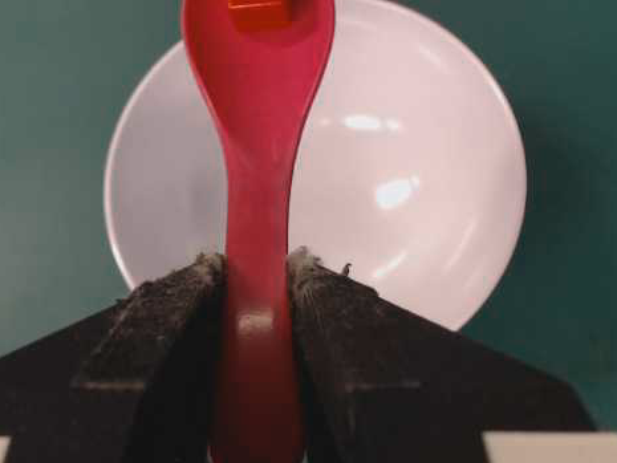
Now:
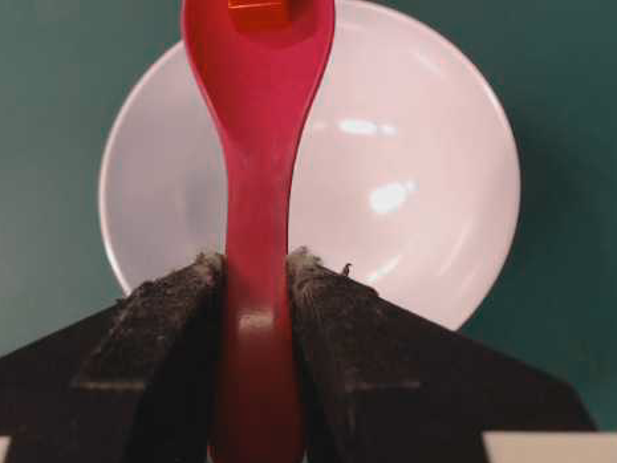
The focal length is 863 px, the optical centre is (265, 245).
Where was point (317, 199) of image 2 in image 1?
[322, 197]
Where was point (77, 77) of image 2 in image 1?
[80, 76]
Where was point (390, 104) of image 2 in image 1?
[395, 100]
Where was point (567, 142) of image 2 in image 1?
[573, 137]
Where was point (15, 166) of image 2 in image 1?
[18, 166]
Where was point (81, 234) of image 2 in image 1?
[85, 233]
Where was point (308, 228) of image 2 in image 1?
[313, 226]
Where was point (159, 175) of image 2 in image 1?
[163, 175]
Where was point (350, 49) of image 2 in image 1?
[354, 46]
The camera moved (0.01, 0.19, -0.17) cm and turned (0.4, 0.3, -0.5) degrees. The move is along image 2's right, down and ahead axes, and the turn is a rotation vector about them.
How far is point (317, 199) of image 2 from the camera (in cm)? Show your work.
Match in image 1: (322, 197)
Lens distortion: small
Without the rotation = (322, 197) rotated by (-0.4, -0.3, 0.5) degrees = (318, 204)
Parallax in y = 204 − 199 = 5 px, too small to triangulate
Depth ≈ 37.8 cm
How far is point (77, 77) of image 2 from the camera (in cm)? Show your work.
Match in image 1: (80, 76)
Lens distortion: small
Without the rotation = (80, 76) rotated by (-0.4, -0.3, 0.5) degrees = (77, 80)
Parallax in y = 80 − 77 = 3 px, too small to triangulate
Depth ≈ 42.0 cm
